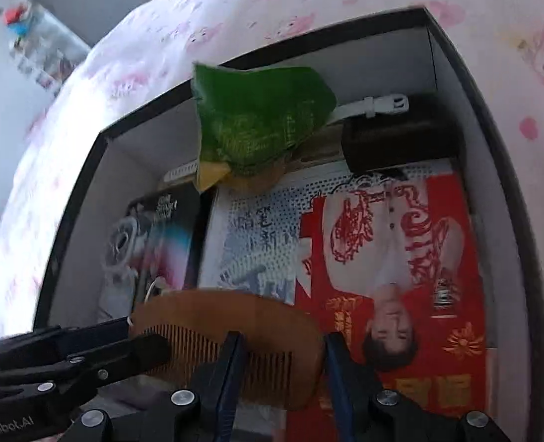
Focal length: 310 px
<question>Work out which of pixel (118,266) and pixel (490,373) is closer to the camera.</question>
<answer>Of pixel (118,266) and pixel (490,373), the lower depth value goes to pixel (490,373).</answer>
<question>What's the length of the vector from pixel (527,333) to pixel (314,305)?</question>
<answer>From pixel (527,333) to pixel (314,305) it is 108 mm.</answer>
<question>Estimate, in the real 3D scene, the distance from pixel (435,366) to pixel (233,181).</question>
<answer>Between pixel (435,366) and pixel (233,181), the distance is 168 mm.</answer>
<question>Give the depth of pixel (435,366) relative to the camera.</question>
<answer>The camera is separated from pixel (435,366) by 113 mm.</answer>
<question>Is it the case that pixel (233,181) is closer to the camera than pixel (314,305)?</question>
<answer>No.</answer>
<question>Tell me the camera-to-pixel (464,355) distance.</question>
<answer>In camera coordinates, pixel (464,355) has a depth of 108 mm.</answer>
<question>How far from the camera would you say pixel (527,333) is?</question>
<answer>The distance between the lens and pixel (527,333) is 66 mm.</answer>
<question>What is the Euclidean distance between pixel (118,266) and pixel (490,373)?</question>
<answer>The real-world distance between pixel (118,266) and pixel (490,373) is approximately 267 mm.</answer>
